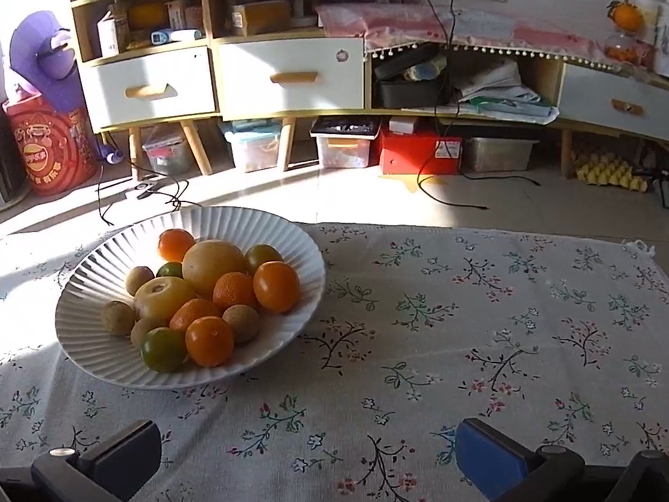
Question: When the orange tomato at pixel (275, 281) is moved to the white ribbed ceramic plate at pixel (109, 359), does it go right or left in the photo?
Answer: Left

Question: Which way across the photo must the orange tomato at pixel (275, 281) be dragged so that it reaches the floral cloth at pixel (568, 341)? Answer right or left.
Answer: Right

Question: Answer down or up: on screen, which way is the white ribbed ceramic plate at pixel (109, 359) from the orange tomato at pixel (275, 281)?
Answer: Down

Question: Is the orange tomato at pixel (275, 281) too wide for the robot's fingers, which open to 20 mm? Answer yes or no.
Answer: Yes

